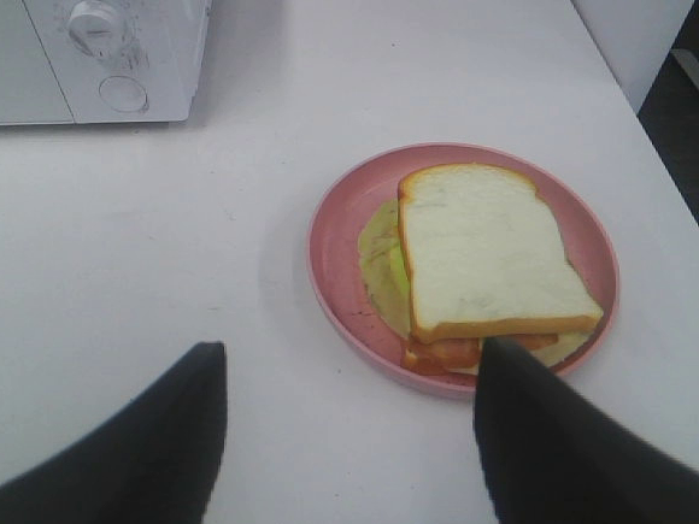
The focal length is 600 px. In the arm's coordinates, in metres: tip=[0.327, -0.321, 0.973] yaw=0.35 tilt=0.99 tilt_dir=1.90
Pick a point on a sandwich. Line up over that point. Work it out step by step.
Sandwich: pixel (485, 264)
Going straight down, the gripper lands: below the image
Gap right in the image ≈ 0.094 m
Gap up in the image ≈ 0.152 m
Image right, in the arm's axes = (cos(yaw), sin(yaw)) = (cos(0.35), sin(0.35)) = (0.939, 0.343)
Image up, in the arm's axes = (-sin(yaw), cos(yaw)) = (-0.343, 0.939)
Move = gap right * image right + gap up * image up = 0.094 * (0.939, 0.343) + 0.152 * (-0.343, 0.939) = (0.036, 0.175) m
New position = tip + move = (0.327, -0.321) + (0.036, 0.175) = (0.363, -0.146) m
Length of the move = sqrt(0.036^2 + 0.175^2) = 0.179 m
Lined up before moving (within 0.02 m)? 0.179 >= 0.02, so no
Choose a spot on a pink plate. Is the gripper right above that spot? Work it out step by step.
Pink plate: pixel (341, 219)
Going straight down, the gripper lands: below the image
Gap right in the image ≈ 0.008 m
Gap up in the image ≈ 0.220 m
Image right, in the arm's axes = (cos(yaw), sin(yaw)) = (cos(0.35), sin(0.35)) = (0.939, 0.343)
Image up, in the arm's axes = (-sin(yaw), cos(yaw)) = (-0.343, 0.939)
Move = gap right * image right + gap up * image up = 0.008 * (0.939, 0.343) + 0.220 * (-0.343, 0.939) = (-0.068, 0.209) m
New position = tip + move = (0.327, -0.321) + (-0.068, 0.209) = (0.259, -0.112) m
Length of the move = sqrt((-0.068)^2 + 0.209^2) = 0.220 m
Lined up (within 0.02 m)? 0.220 >= 0.02, so no
